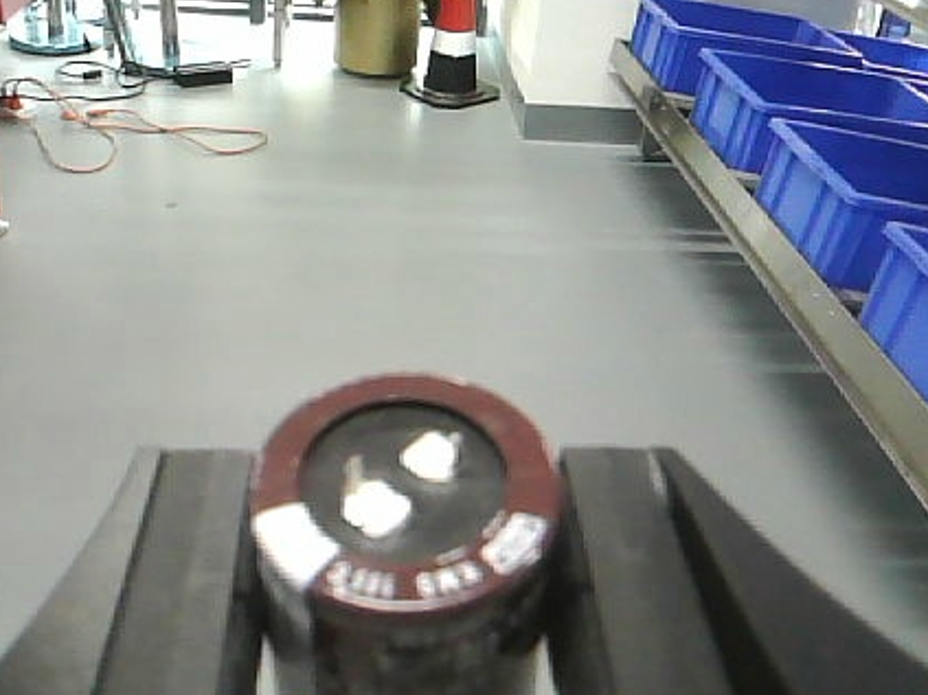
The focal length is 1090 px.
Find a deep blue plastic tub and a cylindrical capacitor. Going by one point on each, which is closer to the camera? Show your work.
Deep blue plastic tub: at (744, 90), depth ≈ 206.3 cm
Cylindrical capacitor: at (409, 492), depth ≈ 9.9 cm
Depths: 9.9 < 206.3
Closer to the camera: cylindrical capacitor
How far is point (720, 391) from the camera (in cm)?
201.0
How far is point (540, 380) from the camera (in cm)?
200.6
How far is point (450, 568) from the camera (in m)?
0.091
